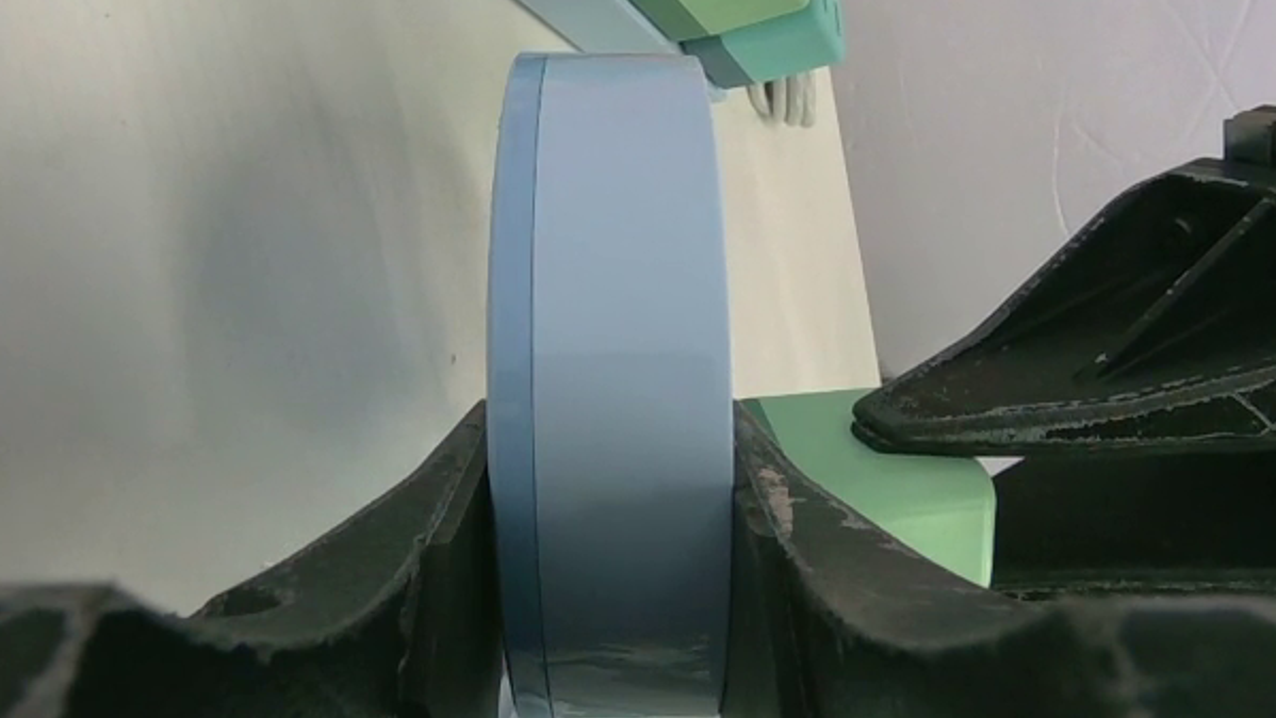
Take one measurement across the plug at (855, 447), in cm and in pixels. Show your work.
Real size ≈ 4.5 cm
Edges: (775, 396), (994, 536)
Size in pixels = √((994 − 775)² + (536 − 396)²) = 260 px
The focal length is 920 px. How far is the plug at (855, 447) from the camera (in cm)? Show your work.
Distance = focal length × real size / size in pixels = 920 × 4.5 / 260 = 15.9 cm
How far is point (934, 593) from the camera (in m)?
0.074
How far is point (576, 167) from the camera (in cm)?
11.2
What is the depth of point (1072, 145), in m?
0.650
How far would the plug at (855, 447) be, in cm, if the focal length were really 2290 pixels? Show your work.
Distance = focal length × real size / size in pixels = 2290 × 4.5 / 260 = 39.6 cm
